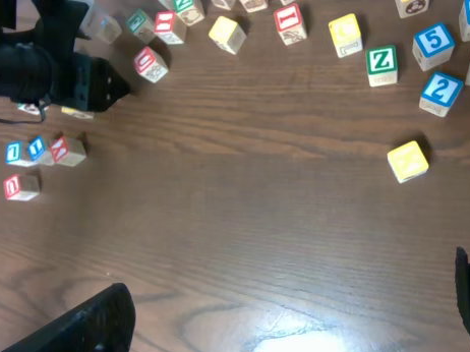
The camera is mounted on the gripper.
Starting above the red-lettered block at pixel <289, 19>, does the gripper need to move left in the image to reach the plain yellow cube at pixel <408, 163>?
No.
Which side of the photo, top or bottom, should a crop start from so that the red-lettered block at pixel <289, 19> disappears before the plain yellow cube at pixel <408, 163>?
Top.
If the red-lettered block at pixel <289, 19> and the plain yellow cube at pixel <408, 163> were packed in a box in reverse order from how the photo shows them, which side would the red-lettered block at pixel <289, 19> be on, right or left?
Right.
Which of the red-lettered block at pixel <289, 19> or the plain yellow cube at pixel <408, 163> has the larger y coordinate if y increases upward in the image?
The red-lettered block.
